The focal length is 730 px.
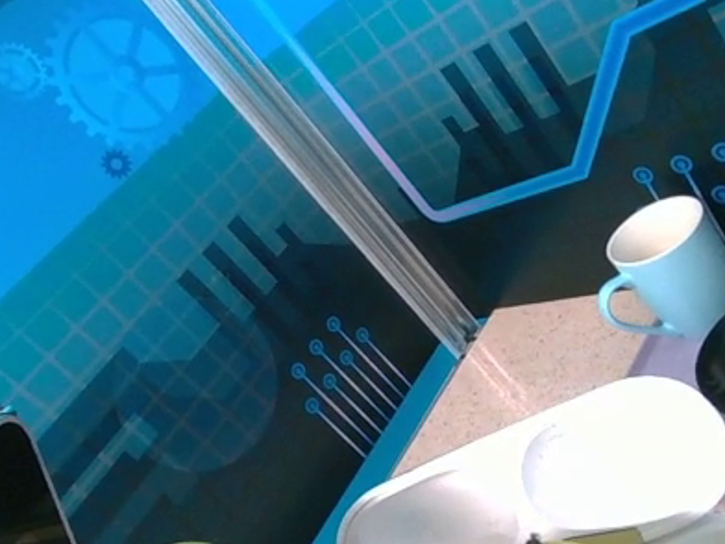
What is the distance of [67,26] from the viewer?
737 millimetres

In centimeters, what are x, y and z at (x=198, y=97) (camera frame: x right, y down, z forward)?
(-18.0, -19.2, 80.9)

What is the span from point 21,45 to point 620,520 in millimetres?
754

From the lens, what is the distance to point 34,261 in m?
0.68

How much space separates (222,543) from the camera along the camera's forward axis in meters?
0.74

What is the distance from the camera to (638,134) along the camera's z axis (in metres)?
0.62

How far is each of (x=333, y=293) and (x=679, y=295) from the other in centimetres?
40.7

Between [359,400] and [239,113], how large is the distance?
1.190 ft

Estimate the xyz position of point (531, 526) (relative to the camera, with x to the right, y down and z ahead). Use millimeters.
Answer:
(25, 37, 104)

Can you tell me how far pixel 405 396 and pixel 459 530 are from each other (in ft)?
2.65

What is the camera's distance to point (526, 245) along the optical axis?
79.5cm

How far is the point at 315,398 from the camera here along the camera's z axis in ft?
2.73

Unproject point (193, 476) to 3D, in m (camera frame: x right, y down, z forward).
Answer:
(-0.173, 0.210, 0.731)

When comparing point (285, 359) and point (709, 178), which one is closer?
point (709, 178)

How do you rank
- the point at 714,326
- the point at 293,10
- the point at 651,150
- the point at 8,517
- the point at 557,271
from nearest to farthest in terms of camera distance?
the point at 8,517
the point at 714,326
the point at 651,150
the point at 293,10
the point at 557,271

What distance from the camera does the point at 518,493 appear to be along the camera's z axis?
0.10 meters

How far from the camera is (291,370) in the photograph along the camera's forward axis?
819 mm

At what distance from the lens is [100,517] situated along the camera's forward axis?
673 mm

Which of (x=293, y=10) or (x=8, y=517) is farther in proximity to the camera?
(x=293, y=10)

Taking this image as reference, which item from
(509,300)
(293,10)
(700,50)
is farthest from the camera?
(509,300)

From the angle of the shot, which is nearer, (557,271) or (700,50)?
(700,50)

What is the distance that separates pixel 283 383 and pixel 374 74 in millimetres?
347

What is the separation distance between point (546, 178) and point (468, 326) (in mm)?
283
